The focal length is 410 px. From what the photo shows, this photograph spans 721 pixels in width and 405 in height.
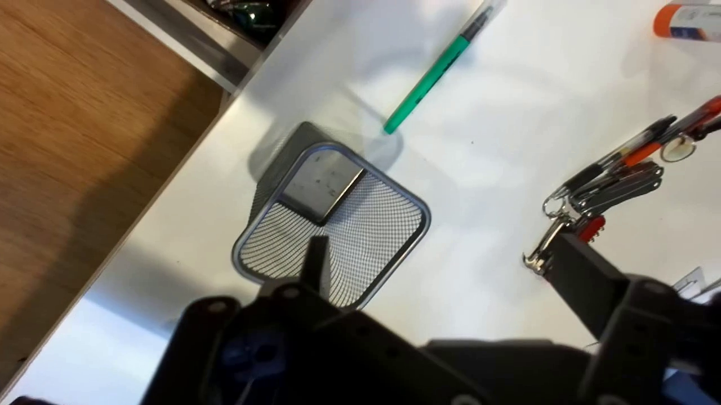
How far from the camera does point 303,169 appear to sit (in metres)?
0.342

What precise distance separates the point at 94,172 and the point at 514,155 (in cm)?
100.7

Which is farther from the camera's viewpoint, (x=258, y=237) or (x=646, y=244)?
(x=646, y=244)

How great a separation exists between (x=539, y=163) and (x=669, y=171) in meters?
0.164

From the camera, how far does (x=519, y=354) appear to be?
0.093m

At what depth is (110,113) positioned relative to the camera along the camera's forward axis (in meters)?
0.957

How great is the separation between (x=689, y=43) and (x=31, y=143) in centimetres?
119.7

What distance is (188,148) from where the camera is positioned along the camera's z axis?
1.032 metres

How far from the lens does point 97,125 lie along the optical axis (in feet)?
3.152

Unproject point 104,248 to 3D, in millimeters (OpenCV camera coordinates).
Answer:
(-684, 116, 1093)

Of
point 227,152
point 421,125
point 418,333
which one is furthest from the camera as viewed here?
point 418,333

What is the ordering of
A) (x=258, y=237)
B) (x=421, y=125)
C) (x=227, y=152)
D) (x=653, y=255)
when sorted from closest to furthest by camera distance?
(x=258, y=237), (x=227, y=152), (x=421, y=125), (x=653, y=255)

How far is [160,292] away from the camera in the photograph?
364 mm

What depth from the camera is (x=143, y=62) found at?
0.928 metres

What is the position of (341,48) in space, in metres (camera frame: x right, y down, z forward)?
(-0.016, -0.118, 0.309)

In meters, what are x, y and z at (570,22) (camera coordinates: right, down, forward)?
(0.172, -0.152, 0.343)

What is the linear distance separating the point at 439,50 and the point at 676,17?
0.670 feet

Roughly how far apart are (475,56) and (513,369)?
11.76 inches

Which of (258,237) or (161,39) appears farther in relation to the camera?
(161,39)

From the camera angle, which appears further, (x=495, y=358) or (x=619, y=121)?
(x=619, y=121)

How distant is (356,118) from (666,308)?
0.263 m

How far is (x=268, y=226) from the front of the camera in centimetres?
30.3

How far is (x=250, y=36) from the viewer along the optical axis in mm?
578
